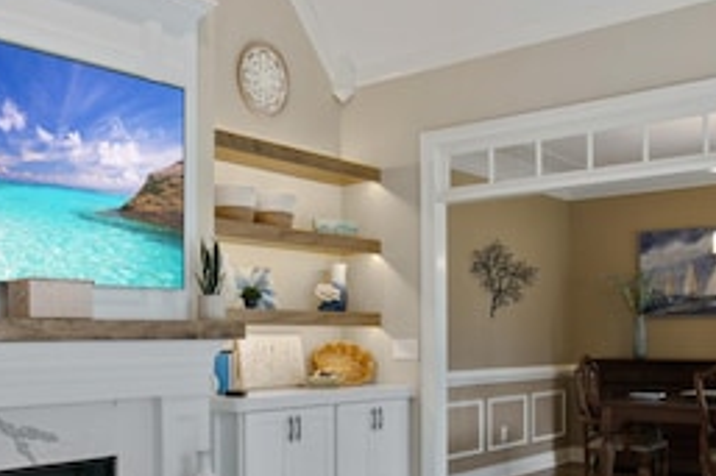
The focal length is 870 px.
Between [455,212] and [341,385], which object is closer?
[341,385]

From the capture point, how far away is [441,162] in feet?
18.6

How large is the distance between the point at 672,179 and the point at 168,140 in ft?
18.6

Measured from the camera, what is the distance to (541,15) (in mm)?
5275

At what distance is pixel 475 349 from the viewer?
7.67 meters

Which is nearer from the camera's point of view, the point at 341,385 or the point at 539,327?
the point at 341,385

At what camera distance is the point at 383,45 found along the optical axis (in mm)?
5788

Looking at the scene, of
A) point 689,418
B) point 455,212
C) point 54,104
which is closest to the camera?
point 54,104

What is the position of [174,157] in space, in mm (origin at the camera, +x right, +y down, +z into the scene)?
(-874, -374, 4086)

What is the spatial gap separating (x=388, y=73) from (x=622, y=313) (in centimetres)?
432

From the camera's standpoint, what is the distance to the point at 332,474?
15.8ft

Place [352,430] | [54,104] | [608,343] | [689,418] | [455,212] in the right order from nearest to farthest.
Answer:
[54,104] < [352,430] < [689,418] < [455,212] < [608,343]

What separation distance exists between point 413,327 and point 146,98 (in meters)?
2.40

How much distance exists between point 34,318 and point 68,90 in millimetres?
1004

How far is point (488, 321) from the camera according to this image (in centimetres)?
790

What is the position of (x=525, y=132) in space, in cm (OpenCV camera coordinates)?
(93, -59, 533)

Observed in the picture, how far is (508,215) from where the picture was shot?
8.30 meters

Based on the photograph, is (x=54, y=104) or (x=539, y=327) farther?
(x=539, y=327)

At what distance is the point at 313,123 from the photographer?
5776mm

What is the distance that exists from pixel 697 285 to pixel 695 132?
2166mm

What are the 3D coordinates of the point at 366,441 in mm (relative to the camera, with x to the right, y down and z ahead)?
(37, 1198, 5084)

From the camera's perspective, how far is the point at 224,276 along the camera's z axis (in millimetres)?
4493

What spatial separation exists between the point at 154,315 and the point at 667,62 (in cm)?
294
